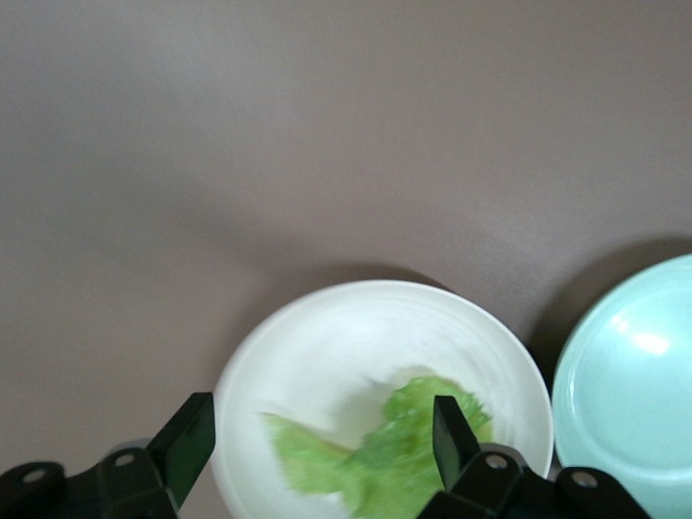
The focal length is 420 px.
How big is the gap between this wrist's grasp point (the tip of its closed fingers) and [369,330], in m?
0.116

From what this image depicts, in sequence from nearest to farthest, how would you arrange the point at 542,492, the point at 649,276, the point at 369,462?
the point at 542,492, the point at 649,276, the point at 369,462

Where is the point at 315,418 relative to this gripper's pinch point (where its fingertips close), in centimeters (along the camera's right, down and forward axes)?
(-1.3, 4.4, 12.3)

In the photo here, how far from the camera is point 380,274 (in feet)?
0.923

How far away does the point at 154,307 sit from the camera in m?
0.289

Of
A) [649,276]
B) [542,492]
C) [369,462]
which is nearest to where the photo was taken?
[542,492]

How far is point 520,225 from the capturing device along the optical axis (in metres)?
0.274

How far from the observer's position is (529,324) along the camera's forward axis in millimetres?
284

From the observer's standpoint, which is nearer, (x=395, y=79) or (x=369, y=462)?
(x=395, y=79)

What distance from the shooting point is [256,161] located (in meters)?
0.272

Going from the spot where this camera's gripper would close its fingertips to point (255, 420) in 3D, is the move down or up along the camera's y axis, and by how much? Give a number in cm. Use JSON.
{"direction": "down", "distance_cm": 4.4}

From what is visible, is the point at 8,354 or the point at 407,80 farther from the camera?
the point at 8,354

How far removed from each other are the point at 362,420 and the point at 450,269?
11.9cm

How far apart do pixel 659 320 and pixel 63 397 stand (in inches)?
16.22

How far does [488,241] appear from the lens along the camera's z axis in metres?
0.276

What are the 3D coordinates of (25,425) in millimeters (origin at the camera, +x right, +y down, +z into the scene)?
(-238, 119, 306)

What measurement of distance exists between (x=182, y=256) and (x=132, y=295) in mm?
46

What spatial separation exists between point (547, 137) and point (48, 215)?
1.094 feet

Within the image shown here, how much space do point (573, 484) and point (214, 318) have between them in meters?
0.242

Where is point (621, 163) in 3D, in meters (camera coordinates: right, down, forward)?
(0.174, -0.064, 0.266)

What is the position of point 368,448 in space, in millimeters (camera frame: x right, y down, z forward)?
(13, 126, 287)

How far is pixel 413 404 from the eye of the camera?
280 millimetres

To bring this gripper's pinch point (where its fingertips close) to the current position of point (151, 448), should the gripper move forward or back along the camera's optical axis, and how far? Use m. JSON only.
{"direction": "back", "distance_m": 0.048}

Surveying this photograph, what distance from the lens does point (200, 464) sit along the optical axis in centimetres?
14.0

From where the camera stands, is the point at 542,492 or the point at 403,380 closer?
the point at 542,492

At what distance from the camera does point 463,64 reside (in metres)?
0.259

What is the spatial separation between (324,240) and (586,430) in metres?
0.213
